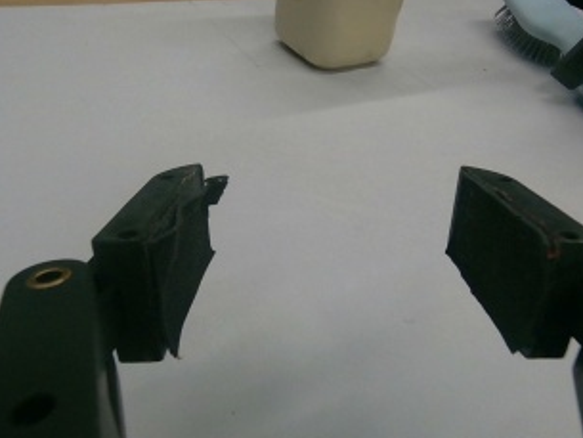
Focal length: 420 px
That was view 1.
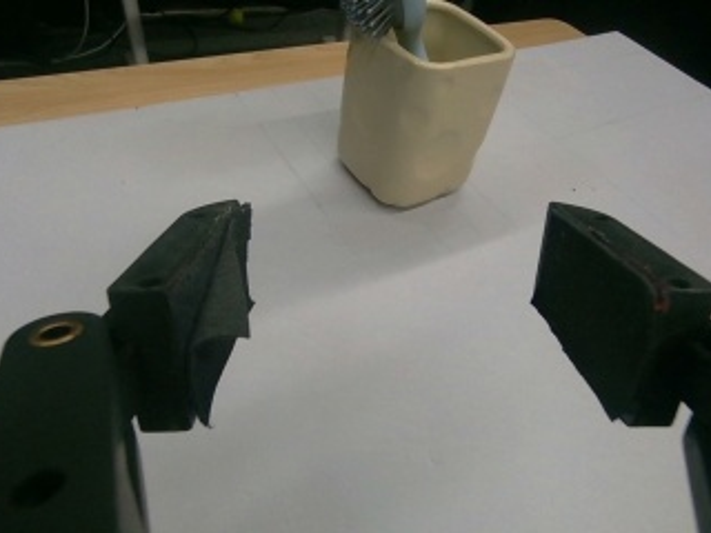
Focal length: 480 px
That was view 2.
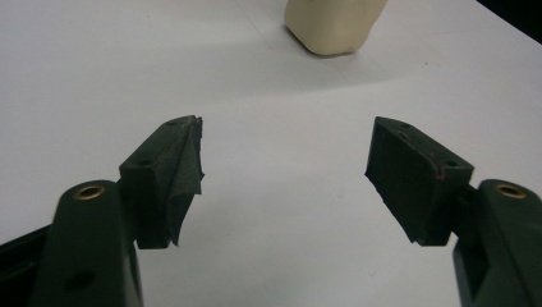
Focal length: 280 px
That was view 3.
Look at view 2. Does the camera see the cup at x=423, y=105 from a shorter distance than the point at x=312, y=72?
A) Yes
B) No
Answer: A
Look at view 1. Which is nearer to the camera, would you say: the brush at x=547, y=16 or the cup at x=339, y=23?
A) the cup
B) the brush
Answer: A
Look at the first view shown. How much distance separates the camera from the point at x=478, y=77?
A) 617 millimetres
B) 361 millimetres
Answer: B
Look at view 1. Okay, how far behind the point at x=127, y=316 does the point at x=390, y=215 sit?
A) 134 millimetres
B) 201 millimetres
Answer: A
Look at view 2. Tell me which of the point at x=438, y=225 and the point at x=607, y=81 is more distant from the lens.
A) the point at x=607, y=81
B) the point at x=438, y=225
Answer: A
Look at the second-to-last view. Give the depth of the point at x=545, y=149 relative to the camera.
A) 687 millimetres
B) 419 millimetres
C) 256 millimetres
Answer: B
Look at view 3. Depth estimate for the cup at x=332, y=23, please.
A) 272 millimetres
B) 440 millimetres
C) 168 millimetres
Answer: A
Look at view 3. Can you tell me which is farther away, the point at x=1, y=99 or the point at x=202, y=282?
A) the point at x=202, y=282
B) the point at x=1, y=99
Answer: B
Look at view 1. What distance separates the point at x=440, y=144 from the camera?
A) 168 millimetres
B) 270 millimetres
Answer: B
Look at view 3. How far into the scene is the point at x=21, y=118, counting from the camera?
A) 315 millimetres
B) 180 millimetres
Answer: B
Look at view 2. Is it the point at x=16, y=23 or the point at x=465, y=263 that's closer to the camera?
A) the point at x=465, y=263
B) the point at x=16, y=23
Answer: A
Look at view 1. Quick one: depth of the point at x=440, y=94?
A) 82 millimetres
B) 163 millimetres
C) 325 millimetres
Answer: C
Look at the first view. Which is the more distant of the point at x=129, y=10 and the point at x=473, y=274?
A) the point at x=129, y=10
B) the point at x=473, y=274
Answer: A
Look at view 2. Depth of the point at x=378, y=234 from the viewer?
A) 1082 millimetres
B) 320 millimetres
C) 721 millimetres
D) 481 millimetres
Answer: B
